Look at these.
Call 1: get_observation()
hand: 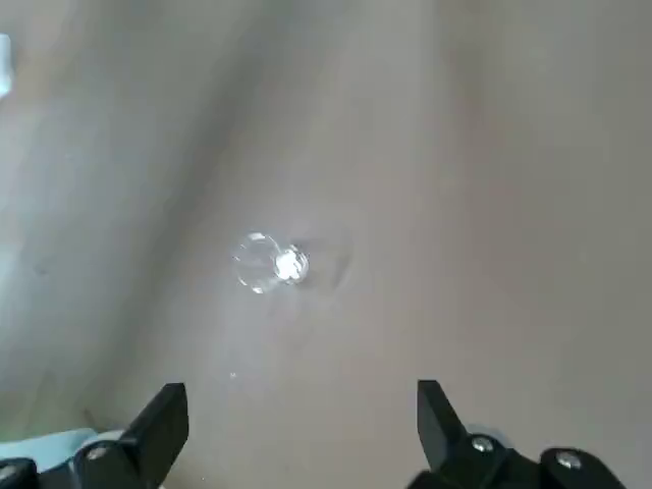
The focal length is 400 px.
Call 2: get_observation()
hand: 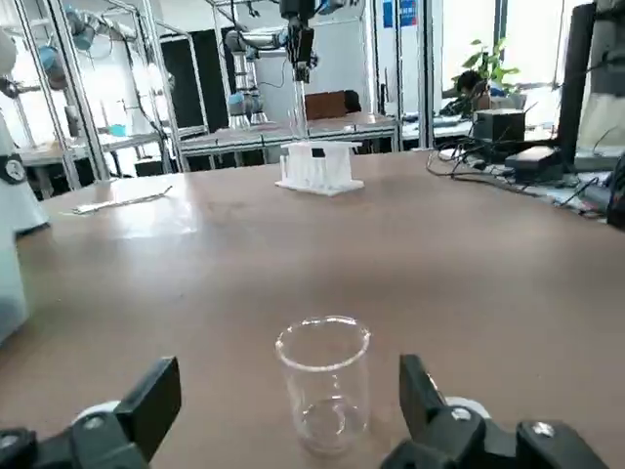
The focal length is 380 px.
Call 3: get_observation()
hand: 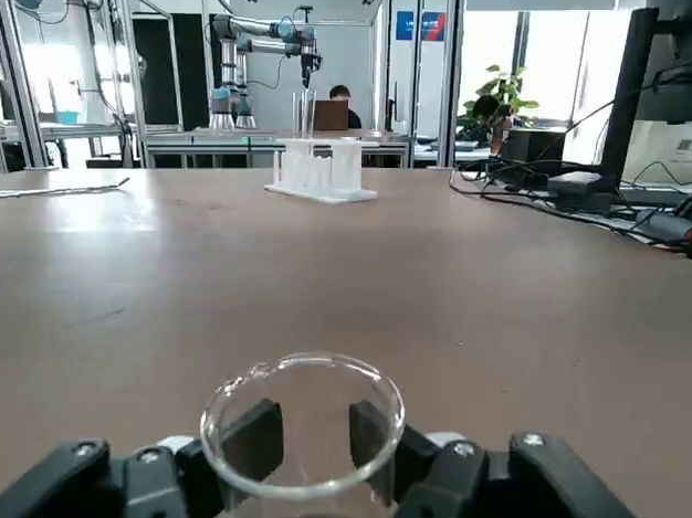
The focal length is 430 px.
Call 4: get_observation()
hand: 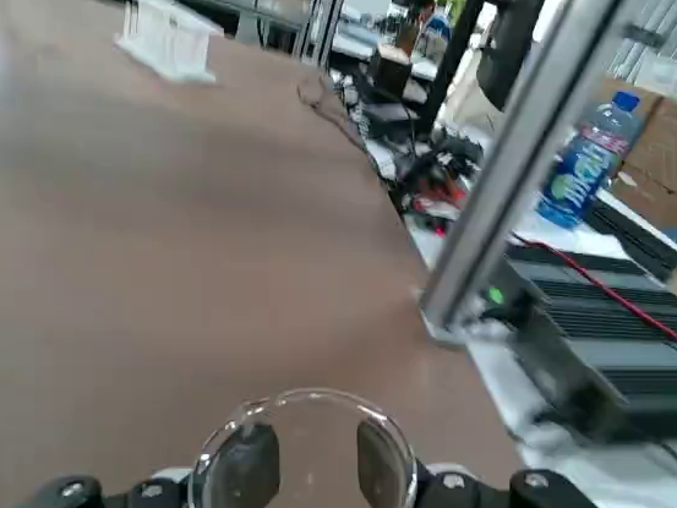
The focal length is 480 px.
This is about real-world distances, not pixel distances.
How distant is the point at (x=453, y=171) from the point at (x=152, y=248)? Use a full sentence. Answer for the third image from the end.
The point at (x=453, y=171) lies at a distance from the point at (x=152, y=248) of about 67.9 centimeters.

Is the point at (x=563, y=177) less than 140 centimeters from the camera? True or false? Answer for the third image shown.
True.

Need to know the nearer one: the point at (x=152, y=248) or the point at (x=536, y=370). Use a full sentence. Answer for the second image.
Of the point at (x=152, y=248) and the point at (x=536, y=370), the shallower in depth is the point at (x=536, y=370).

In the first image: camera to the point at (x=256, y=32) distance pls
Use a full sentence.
In camera coordinates, the point at (x=256, y=32) has a depth of 44.3 centimeters.

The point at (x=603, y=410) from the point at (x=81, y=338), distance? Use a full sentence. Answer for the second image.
The point at (x=81, y=338) lies at a distance from the point at (x=603, y=410) of about 39.3 centimeters.

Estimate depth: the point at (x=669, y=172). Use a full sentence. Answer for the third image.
Looking through the camera, the point at (x=669, y=172) is about 103.9 centimeters away.

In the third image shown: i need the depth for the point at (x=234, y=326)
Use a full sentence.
Measured from the camera, the point at (x=234, y=326) is 27.5 centimeters away.

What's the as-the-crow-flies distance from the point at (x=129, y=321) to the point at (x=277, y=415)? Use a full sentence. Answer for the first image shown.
The distance of the point at (x=129, y=321) from the point at (x=277, y=415) is about 22.4 centimeters.

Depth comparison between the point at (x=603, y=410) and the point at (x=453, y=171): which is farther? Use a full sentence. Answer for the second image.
Comparing the point at (x=603, y=410) with the point at (x=453, y=171), the object at greater depth is the point at (x=453, y=171).

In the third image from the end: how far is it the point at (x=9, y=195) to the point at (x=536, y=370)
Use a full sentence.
The segment joining the point at (x=9, y=195) and the point at (x=536, y=370) has a length of 83.6 centimeters.

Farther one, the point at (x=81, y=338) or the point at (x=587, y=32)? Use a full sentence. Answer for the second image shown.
Of the two, the point at (x=81, y=338) and the point at (x=587, y=32), the farther is the point at (x=587, y=32).

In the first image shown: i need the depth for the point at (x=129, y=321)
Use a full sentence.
The depth of the point at (x=129, y=321) is 47.6 centimeters.

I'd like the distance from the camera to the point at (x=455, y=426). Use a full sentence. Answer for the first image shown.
The camera's distance to the point at (x=455, y=426) comes out to 10.7 centimeters.

